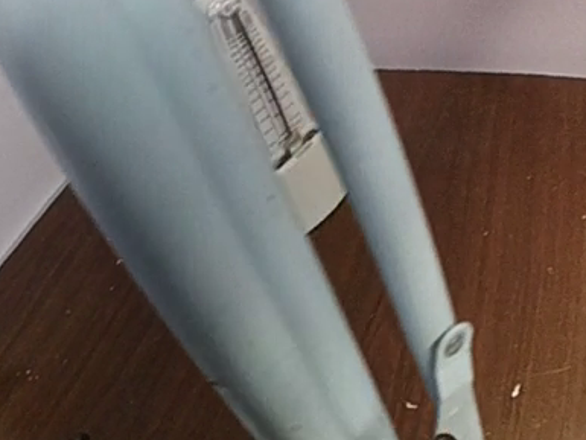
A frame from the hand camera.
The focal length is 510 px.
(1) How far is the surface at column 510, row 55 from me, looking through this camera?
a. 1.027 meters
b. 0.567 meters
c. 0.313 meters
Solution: b
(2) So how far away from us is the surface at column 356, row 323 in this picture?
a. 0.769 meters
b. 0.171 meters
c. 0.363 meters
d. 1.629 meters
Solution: c
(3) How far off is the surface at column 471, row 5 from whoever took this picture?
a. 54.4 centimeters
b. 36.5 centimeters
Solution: a
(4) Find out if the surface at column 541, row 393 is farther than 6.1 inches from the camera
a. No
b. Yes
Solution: b
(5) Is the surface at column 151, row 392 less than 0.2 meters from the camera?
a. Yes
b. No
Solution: b
